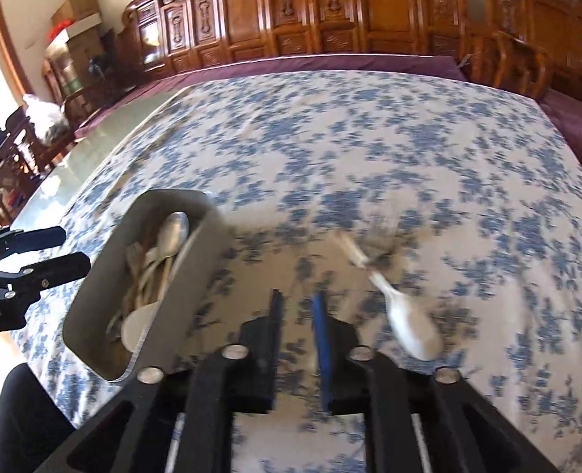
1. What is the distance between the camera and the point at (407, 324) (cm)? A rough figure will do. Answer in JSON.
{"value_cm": 19}
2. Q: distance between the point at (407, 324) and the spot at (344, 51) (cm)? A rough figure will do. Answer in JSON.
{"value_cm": 125}
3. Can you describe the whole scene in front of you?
My black gripper is over a table covered with a blue and white patterned cloth. A grey bin holding spoons and other utensils sits on the left, and a utensil with a pale, rounded end lies on the cloth to the right. Carved wooden furniture stands in the background, and another black gripper reaches in from the left.
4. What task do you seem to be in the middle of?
I seem to be sorting or moving utensils between the table and a grey bin.
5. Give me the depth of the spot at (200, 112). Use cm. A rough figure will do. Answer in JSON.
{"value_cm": 55}
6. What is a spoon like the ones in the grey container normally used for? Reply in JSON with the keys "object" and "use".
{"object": "spoon", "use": "scooping, stirring, serving or eating food"}
